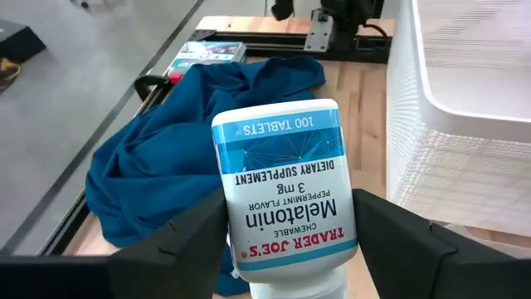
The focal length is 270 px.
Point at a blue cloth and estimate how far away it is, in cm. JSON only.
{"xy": [153, 174], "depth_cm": 33.5}
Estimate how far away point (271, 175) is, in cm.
9.3
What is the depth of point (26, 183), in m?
1.62
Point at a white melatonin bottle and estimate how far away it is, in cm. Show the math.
Pixel: (283, 165)
Edge pixels: (229, 213), (351, 194)
Size in pixels = sqrt((351 - 229)^2 + (213 - 194)^2) = 123 px
Physical size ≈ 4.5 cm
Distance = focal length * physical size / size in pixels = 270 * 4.5 / 123 = 9.9 cm
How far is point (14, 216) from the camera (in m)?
1.49
